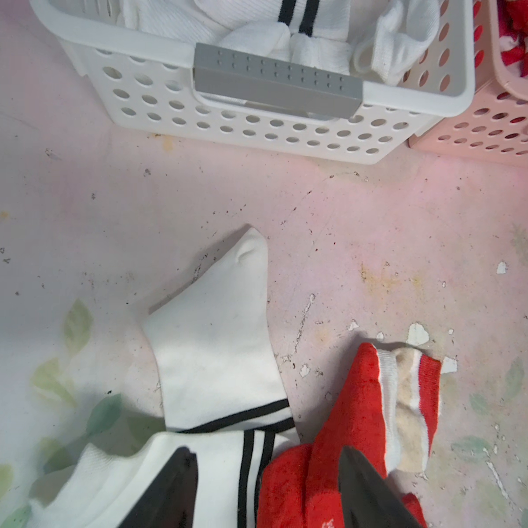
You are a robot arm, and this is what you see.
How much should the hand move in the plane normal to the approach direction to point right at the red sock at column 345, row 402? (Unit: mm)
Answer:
To line the gripper up with the red sock at column 345, row 402 in its own frame, it should move 50 millimetres to the right and 64 millimetres down.
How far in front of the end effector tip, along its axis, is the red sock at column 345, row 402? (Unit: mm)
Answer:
The gripper's remaining advance to be level with the red sock at column 345, row 402 is 76 millimetres.
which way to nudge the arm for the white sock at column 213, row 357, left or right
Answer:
With the gripper as reference, the white sock at column 213, row 357 sits to the left.
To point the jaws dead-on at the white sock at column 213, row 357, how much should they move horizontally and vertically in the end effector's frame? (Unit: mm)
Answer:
The in-plane displacement from the gripper axis to the white sock at column 213, row 357 amounts to 37 millimetres to the left and 41 millimetres down.
